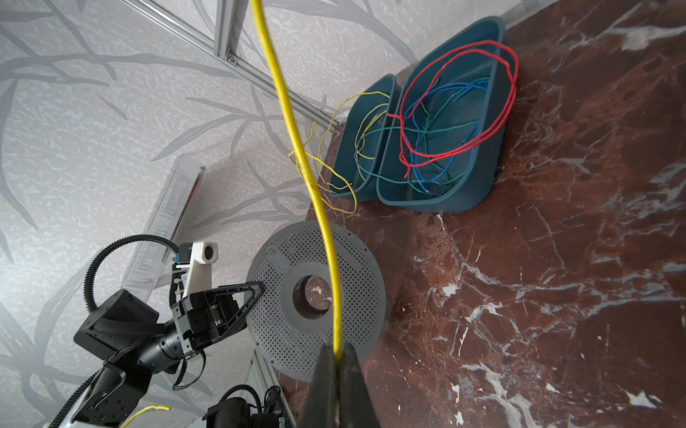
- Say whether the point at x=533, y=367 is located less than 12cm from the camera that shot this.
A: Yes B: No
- B
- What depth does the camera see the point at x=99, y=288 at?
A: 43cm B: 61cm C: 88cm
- B
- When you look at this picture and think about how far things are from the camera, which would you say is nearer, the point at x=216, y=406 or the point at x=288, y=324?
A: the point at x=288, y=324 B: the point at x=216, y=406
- A
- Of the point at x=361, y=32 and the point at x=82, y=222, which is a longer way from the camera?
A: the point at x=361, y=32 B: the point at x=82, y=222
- B
